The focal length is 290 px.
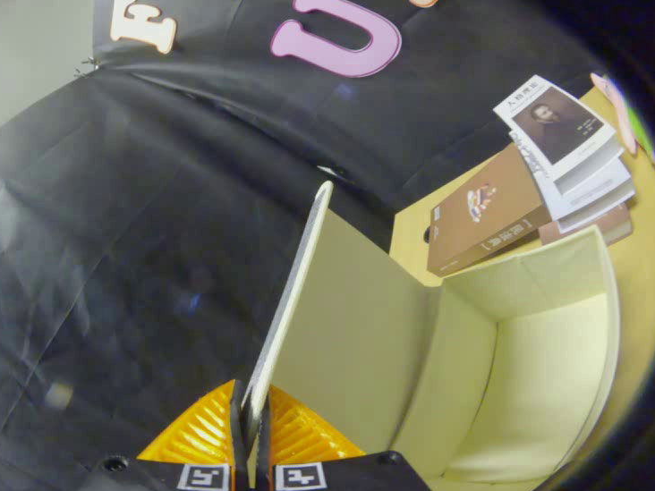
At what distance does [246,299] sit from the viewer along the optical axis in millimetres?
636

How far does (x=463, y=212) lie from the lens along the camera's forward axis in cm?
54.4

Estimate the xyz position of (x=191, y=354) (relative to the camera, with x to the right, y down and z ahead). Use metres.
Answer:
(-0.272, 0.260, 0.518)

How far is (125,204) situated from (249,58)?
24.21 inches

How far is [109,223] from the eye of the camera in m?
0.544

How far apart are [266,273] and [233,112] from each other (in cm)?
63.1

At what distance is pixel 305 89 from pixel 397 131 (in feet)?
0.979

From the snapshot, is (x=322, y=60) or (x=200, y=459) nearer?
(x=200, y=459)

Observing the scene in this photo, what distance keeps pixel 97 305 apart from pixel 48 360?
186 millimetres

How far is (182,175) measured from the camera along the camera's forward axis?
2.252ft

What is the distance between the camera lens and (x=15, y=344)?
0.302m

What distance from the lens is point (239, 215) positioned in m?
0.718

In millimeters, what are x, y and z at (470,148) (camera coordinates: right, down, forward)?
(438, -327, 750)

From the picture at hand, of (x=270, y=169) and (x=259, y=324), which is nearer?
(x=259, y=324)

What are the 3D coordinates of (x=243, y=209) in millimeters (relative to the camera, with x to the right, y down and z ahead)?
(-211, -108, 729)

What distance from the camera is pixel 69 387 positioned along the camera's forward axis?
0.339 meters

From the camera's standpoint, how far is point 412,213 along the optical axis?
2.810ft

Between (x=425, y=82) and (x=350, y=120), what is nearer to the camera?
(x=425, y=82)

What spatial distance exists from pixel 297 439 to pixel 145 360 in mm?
549

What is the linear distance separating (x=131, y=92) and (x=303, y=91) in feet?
1.996

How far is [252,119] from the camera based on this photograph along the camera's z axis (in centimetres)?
86.3
